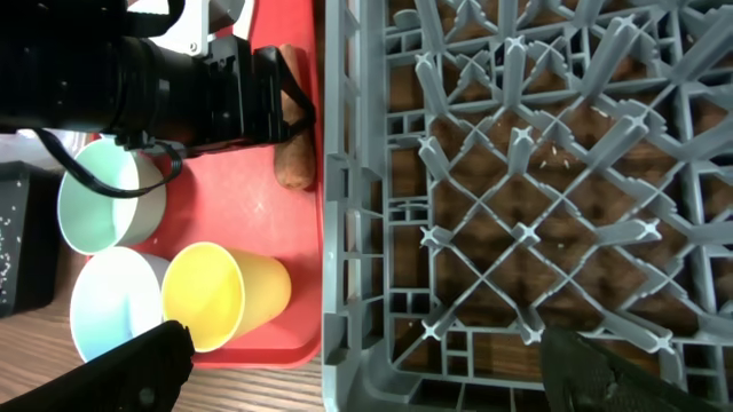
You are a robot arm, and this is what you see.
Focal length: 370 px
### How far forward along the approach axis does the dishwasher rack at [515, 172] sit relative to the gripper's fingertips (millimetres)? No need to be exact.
184

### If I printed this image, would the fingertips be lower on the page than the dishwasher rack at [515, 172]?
yes

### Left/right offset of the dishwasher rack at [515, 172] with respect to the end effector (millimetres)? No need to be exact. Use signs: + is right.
+110

